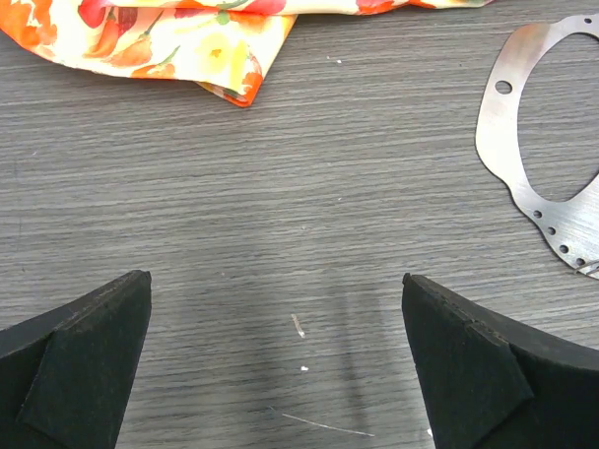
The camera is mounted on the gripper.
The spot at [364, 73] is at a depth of 9.2 inches.
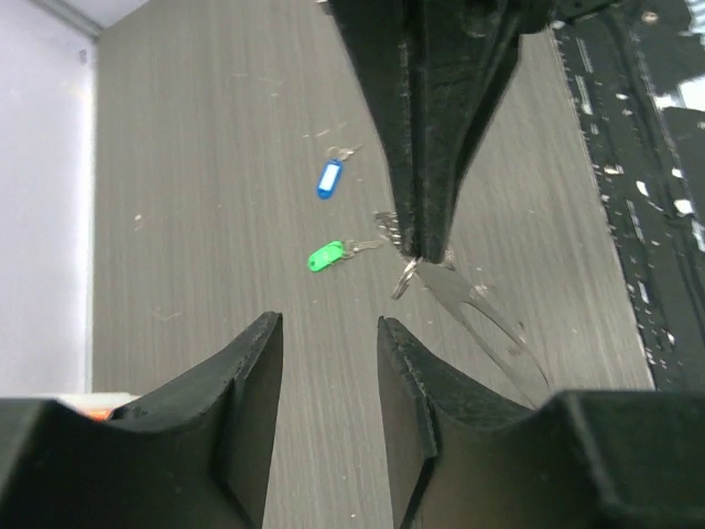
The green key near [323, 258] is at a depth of 21.5 inches.
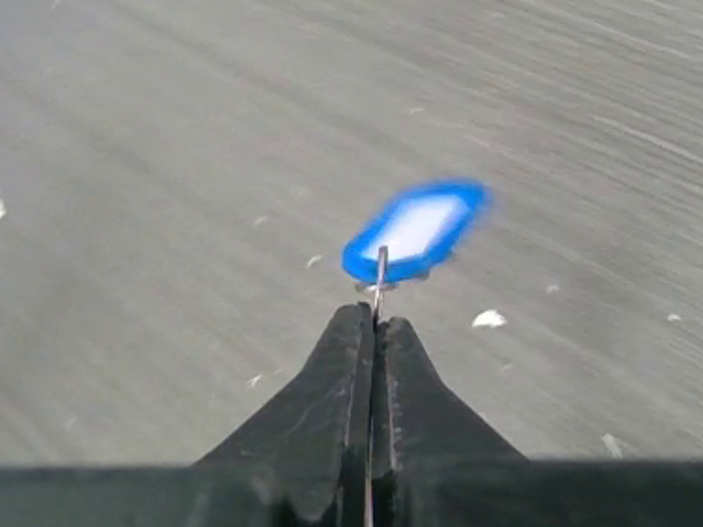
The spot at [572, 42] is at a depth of 12.9 inches.
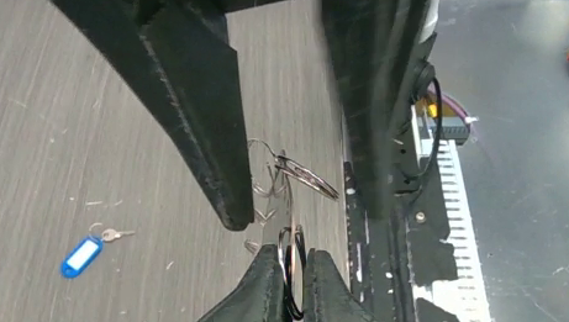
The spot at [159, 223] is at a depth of 21.7 inches.
